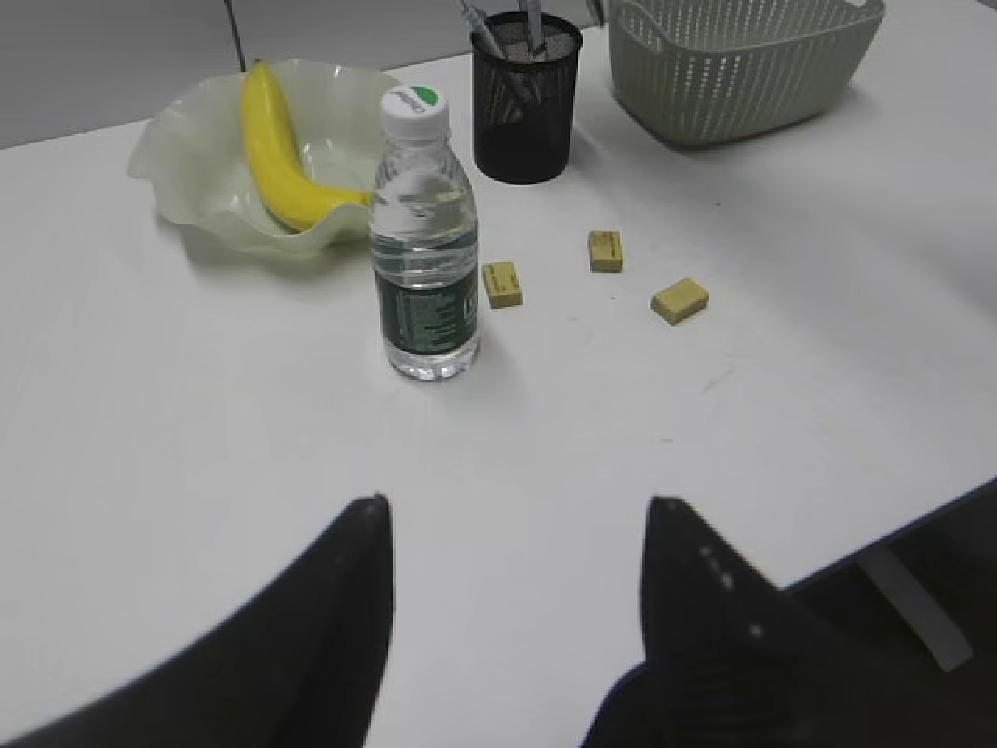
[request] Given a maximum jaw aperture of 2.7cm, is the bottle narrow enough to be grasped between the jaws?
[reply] nope
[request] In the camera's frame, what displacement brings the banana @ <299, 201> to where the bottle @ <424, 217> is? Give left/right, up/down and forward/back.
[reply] right: 10.0cm / down: 3.6cm / back: 15.5cm
